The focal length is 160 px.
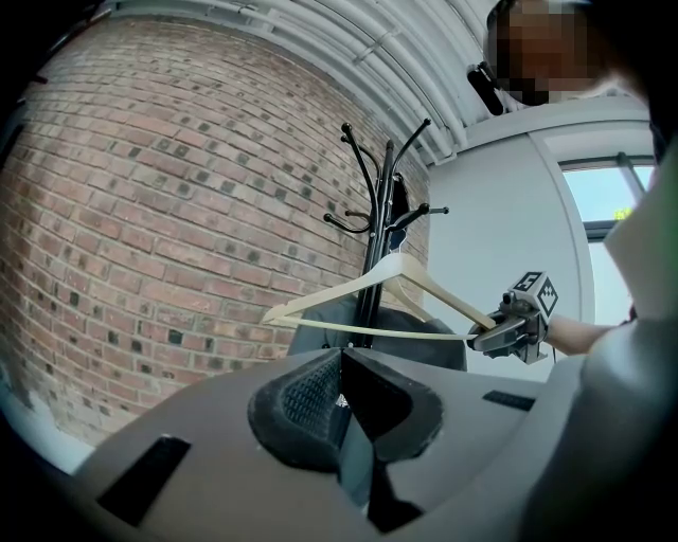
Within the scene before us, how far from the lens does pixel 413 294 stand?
101.5 centimetres

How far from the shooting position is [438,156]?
3.514 ft

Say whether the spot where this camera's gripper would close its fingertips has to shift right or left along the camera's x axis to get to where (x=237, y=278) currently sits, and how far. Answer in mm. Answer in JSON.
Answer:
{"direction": "left", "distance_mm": 309}

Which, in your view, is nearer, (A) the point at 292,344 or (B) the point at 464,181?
(A) the point at 292,344

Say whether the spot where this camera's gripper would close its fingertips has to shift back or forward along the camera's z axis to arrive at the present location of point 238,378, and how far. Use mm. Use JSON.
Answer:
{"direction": "back", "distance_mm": 54}

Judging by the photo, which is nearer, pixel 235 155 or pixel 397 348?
pixel 397 348

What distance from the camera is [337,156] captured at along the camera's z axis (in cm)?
66.2

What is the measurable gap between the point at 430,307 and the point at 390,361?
46.87 inches

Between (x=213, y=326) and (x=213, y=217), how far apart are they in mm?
316

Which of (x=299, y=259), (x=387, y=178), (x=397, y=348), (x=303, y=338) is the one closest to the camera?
(x=397, y=348)

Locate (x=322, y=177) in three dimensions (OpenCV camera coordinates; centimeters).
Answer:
(-7.3, -39.1, 61.3)

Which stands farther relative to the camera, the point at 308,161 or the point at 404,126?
the point at 404,126

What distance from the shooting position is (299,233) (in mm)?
550

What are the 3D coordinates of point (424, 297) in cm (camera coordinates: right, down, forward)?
(63.6, 20.9, 111.7)

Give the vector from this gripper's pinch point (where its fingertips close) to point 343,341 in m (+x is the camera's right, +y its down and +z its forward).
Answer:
(0.002, 0.128, 0.278)

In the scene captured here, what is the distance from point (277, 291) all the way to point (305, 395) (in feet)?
1.557

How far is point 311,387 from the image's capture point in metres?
0.067

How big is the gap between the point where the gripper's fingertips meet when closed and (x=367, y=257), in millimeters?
267

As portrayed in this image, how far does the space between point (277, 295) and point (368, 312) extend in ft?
1.032

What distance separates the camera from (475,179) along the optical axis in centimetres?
99.0

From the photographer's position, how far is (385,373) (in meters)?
0.066

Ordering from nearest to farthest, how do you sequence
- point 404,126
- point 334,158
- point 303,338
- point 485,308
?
point 303,338
point 334,158
point 485,308
point 404,126

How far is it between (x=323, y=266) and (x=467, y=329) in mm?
985

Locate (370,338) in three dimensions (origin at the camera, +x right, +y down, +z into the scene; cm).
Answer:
(6.5, 14.6, 32.4)

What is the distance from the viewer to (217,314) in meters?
0.386

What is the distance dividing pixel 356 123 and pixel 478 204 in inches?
41.51

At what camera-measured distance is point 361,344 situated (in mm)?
313
